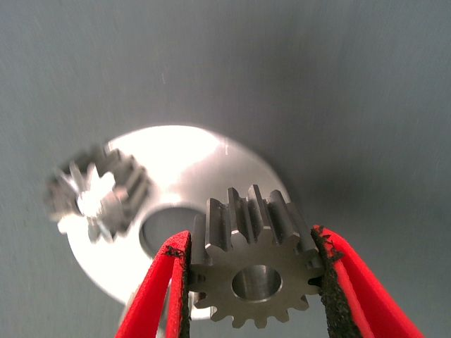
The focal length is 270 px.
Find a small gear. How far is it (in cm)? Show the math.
Location: (256, 260)
Edge pixels: (192, 253), (320, 260)
Size in the image = √((320 − 192)² + (260 − 253)²) = 128 px
Actual size ≈ 3.9 cm
Depth = focal length × actual size ÷ size in the image = 270 × 3.9 ÷ 128 = 8.2 cm
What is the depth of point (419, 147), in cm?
15.4
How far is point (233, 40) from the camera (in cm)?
13.3
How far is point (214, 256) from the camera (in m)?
0.078
